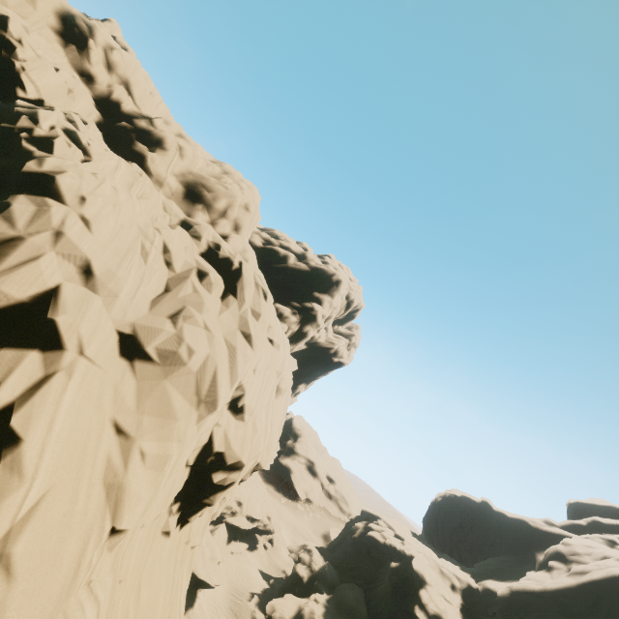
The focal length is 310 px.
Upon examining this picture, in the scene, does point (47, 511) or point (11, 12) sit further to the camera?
point (11, 12)

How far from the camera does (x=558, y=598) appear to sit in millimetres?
36000

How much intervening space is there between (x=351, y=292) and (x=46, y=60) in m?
38.6

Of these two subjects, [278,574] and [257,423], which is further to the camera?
[278,574]

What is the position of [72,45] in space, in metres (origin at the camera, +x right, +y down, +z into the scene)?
(-17.05, -18.92, 22.22)

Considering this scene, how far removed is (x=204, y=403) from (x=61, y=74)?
22477 millimetres

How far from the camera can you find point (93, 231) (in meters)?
12.3

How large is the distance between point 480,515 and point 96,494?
232ft

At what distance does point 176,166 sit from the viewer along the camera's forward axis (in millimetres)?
22953

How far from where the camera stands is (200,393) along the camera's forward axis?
1288cm

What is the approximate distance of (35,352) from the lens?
9656 mm

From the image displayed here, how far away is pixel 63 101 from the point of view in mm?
18562

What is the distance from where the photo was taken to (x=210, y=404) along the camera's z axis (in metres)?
12.8

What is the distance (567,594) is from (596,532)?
1935 centimetres

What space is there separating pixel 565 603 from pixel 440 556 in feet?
58.4

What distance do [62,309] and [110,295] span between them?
6.74 ft

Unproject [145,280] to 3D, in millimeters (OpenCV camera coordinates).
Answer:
(-7403, -1288, 13977)

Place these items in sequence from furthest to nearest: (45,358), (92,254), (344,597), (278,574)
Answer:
(278,574)
(344,597)
(92,254)
(45,358)

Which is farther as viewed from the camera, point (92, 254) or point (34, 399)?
point (92, 254)

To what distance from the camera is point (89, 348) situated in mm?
10672

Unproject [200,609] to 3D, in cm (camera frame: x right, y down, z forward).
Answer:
(-1284, 3545, 3653)

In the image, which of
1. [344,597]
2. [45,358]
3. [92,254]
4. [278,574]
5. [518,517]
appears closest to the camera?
[45,358]

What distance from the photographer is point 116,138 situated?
22000mm
